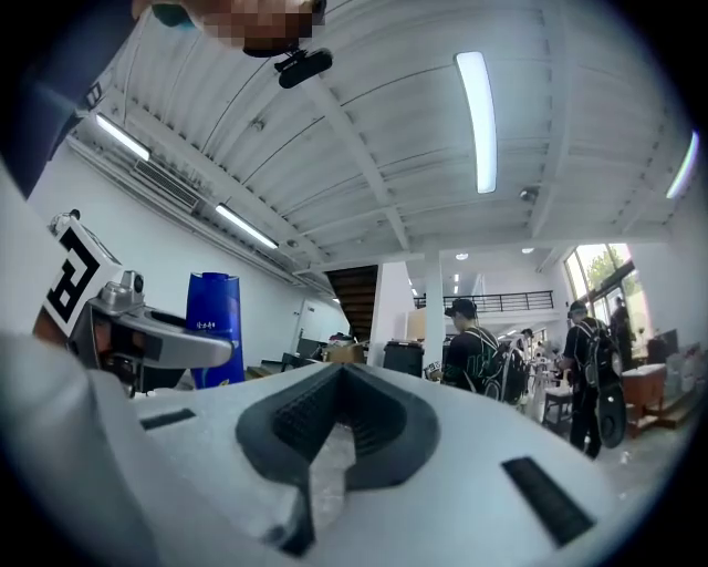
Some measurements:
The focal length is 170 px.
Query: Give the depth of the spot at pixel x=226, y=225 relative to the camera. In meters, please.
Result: 2.86
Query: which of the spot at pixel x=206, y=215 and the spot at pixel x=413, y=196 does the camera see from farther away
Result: spot at pixel x=206, y=215
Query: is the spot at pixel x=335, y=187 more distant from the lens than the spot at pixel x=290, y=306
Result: No.
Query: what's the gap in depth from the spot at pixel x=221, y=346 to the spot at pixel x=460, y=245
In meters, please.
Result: 1.97
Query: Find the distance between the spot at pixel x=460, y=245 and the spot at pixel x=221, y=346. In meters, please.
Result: 2.70
